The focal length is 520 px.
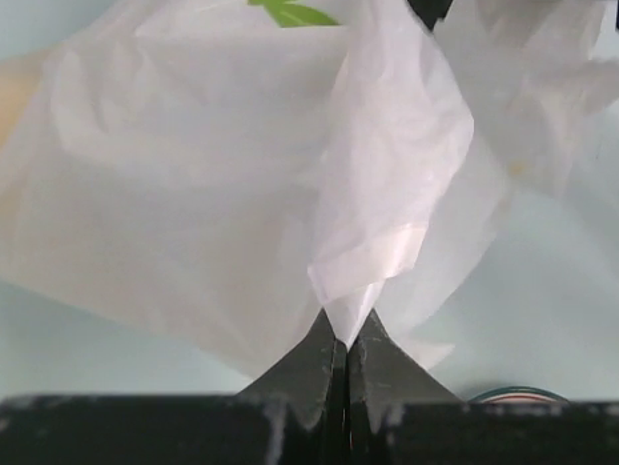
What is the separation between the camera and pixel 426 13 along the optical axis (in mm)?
281

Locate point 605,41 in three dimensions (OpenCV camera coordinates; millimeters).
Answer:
(320, -207, 539)

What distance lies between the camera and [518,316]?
0.412 m

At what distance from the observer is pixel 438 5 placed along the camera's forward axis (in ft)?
0.926

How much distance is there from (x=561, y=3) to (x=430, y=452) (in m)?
0.299

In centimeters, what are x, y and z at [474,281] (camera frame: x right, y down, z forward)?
(13.4, 4.0, 41.0)

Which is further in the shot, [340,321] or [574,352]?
[574,352]

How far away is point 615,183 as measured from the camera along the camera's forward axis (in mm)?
482

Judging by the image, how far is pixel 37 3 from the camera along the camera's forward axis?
387 millimetres

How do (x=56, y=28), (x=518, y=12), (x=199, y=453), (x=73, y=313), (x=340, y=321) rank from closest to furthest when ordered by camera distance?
1. (x=199, y=453)
2. (x=340, y=321)
3. (x=518, y=12)
4. (x=73, y=313)
5. (x=56, y=28)

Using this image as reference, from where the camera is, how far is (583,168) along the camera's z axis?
1.561 feet

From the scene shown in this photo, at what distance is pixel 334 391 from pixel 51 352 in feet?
0.955

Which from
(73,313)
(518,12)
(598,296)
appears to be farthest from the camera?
(598,296)

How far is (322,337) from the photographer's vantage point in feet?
0.363

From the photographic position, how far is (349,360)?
98 mm

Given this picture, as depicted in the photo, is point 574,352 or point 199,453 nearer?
point 199,453

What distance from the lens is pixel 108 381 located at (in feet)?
1.073

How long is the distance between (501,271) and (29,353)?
343mm

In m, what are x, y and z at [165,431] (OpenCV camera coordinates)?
(-0.009, 0.013, 0.034)

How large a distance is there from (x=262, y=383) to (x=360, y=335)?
0.103 feet

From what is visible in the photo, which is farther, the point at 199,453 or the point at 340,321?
the point at 340,321

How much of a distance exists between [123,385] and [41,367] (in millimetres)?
47
